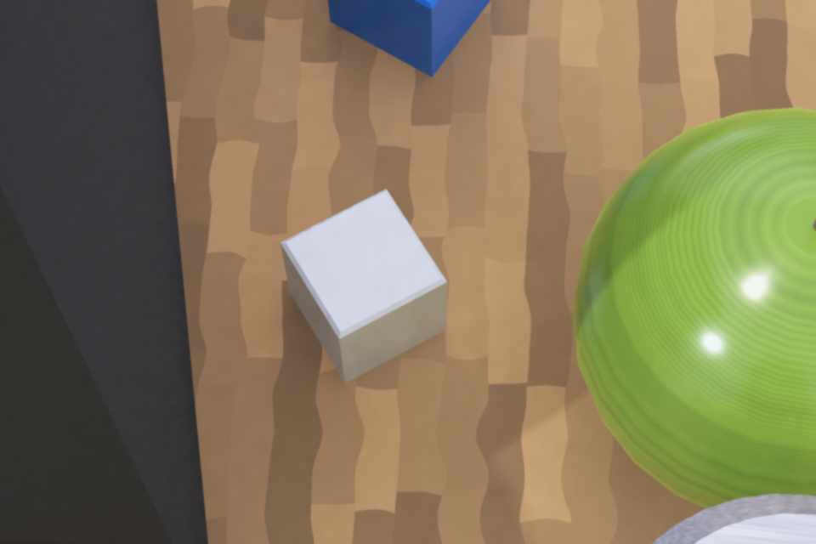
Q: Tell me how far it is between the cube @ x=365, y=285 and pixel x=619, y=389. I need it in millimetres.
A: 63
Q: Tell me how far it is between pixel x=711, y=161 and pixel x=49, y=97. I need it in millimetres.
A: 140
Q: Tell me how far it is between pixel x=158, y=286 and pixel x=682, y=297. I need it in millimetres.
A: 100
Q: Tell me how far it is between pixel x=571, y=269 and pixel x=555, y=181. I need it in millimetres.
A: 23
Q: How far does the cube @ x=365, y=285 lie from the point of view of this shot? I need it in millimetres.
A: 350
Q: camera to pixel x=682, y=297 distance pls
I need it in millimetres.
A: 300
